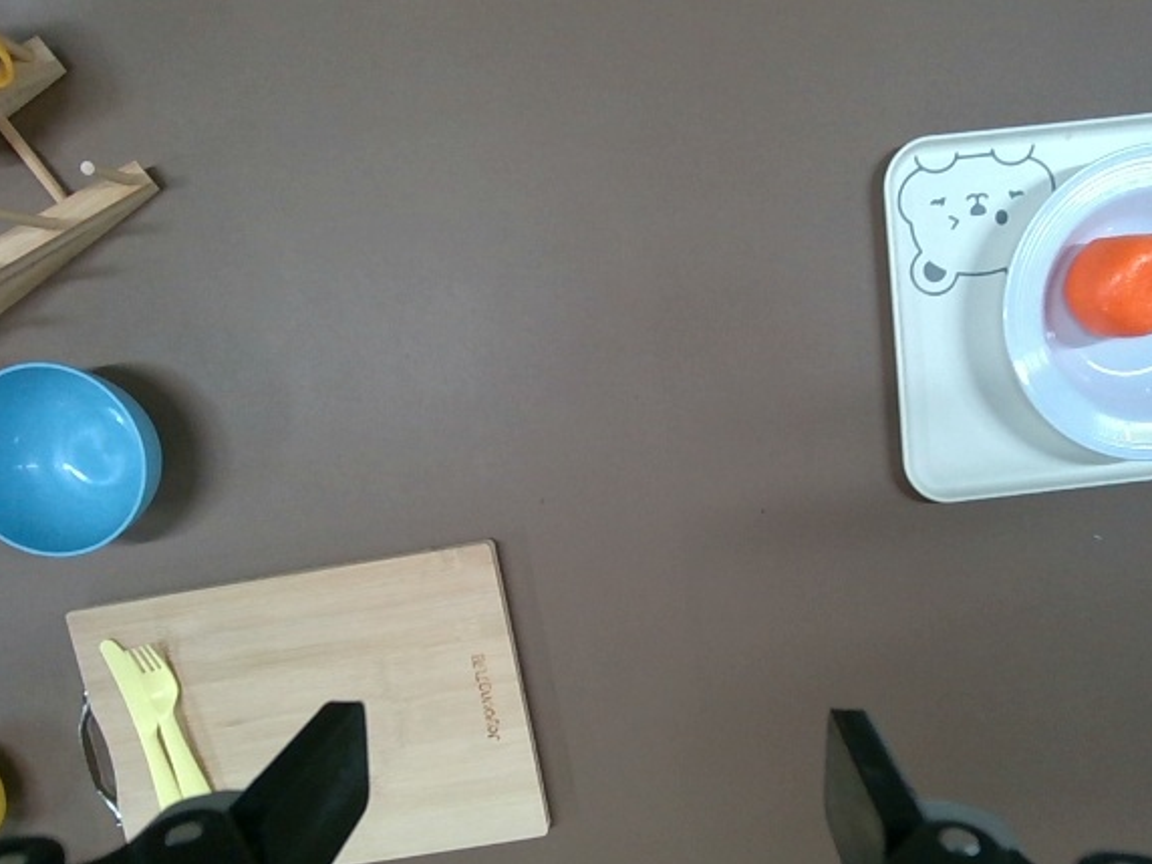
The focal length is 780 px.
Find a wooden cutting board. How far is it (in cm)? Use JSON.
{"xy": [405, 635], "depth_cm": 58.8}
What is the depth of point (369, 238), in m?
0.567
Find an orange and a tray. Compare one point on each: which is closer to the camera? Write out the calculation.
Orange: pixel (1130, 278), depth ≈ 52.6 cm
Tray: pixel (973, 438), depth ≈ 58.5 cm
Compare the depths: 52.6 < 58.5
Closer: orange
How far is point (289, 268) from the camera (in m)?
0.569
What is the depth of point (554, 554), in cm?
59.6
